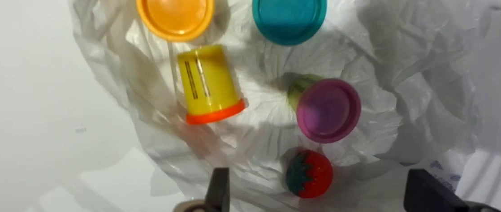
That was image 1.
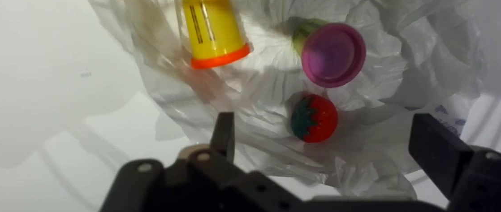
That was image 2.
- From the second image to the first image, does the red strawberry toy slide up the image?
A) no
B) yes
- A) no
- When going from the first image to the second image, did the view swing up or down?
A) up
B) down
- B) down
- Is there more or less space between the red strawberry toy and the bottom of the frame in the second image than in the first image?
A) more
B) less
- A) more
